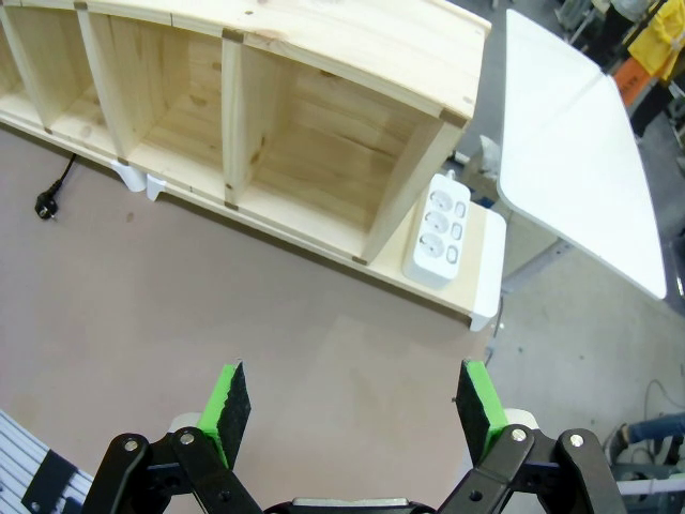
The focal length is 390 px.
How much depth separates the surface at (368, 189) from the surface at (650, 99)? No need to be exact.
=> 2041 millimetres
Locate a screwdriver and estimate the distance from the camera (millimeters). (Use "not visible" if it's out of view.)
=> not visible
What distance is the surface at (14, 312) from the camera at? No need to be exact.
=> 420 millimetres
